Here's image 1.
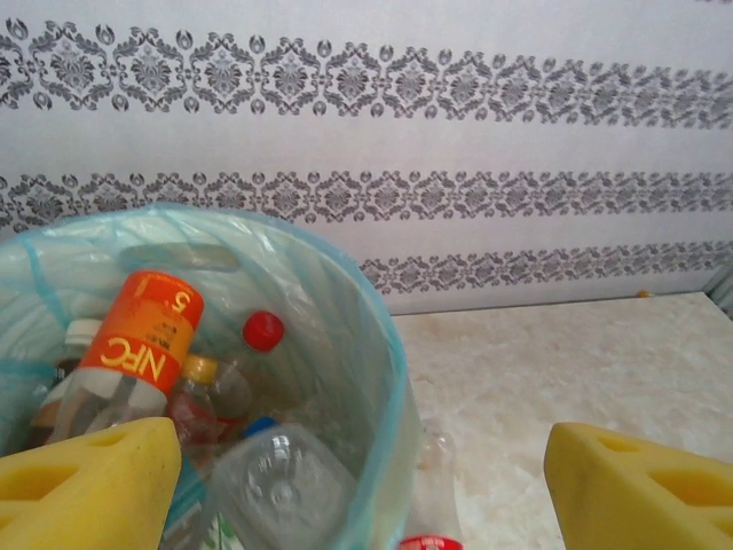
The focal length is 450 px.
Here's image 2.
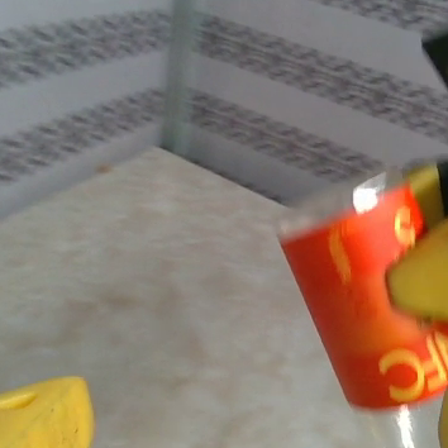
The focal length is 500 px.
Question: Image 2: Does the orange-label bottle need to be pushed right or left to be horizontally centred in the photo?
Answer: left

